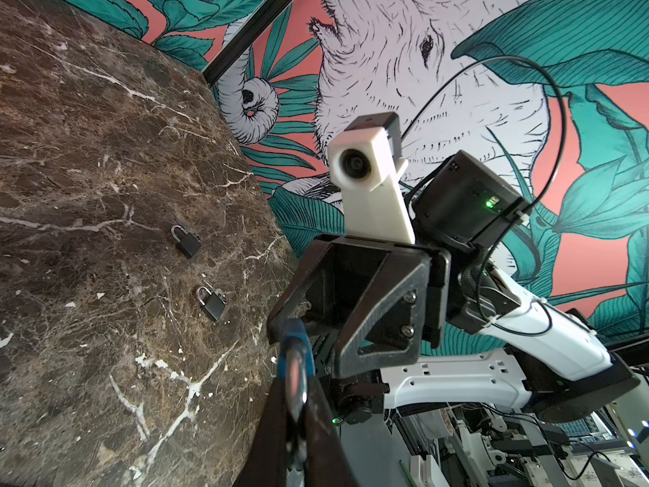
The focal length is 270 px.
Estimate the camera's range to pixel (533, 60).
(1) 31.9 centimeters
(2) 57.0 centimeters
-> 2
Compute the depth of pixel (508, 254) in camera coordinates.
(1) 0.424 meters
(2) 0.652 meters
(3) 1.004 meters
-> 2
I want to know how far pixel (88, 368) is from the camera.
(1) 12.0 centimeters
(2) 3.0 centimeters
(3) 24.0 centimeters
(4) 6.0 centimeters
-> 3
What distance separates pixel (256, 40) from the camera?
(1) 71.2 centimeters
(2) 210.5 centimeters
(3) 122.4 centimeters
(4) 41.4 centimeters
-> 1
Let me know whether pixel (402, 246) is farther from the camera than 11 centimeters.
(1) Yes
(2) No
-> 1
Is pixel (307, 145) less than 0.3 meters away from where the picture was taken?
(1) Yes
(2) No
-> 2
